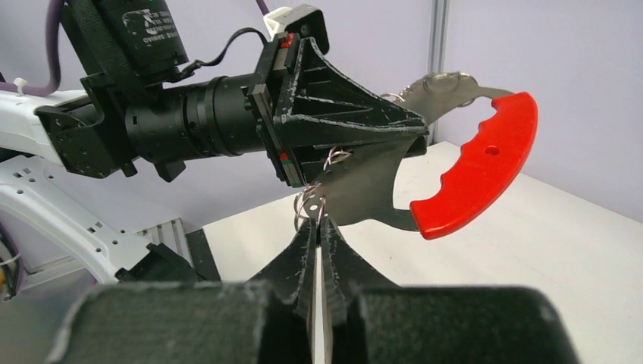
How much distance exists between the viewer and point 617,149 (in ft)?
1.912

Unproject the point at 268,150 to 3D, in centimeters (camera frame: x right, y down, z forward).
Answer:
(-3.3, -2.1, 20.4)

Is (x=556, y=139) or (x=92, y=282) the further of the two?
(x=556, y=139)

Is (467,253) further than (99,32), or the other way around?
(467,253)

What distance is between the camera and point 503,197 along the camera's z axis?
68.6cm

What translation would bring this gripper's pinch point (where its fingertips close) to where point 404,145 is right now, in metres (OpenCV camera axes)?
(0.049, -0.040, 0.038)

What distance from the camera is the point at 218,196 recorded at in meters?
0.762

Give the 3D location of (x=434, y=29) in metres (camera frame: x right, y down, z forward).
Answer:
(0.282, -0.387, 0.813)

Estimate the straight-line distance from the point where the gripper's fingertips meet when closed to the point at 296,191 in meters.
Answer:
0.673

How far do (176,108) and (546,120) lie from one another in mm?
727

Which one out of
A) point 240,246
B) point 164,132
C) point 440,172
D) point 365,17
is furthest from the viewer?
point 440,172

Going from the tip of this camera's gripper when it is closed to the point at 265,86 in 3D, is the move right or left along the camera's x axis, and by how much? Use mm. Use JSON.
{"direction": "left", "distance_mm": 31}

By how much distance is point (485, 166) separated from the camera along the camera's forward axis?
6.27 inches

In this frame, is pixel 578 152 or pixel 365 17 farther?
pixel 365 17

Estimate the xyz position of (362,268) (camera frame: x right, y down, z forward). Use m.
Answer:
(0.011, 0.022, 0.088)

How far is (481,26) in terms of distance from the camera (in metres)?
0.727

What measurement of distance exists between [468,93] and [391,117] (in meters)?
0.053

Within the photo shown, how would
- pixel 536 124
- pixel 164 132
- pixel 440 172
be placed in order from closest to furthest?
pixel 536 124 < pixel 164 132 < pixel 440 172

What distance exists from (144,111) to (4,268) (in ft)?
2.007

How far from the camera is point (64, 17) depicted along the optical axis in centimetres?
20.5

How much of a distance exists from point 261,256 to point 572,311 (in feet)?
1.585

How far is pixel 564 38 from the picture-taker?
1.956 ft

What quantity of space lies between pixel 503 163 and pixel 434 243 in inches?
18.06

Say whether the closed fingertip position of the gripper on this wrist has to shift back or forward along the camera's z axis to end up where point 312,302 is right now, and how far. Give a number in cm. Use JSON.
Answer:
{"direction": "back", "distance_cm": 8.6}

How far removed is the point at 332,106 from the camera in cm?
20.1

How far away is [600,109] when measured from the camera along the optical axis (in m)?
0.584

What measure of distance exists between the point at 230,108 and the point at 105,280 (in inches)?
11.81
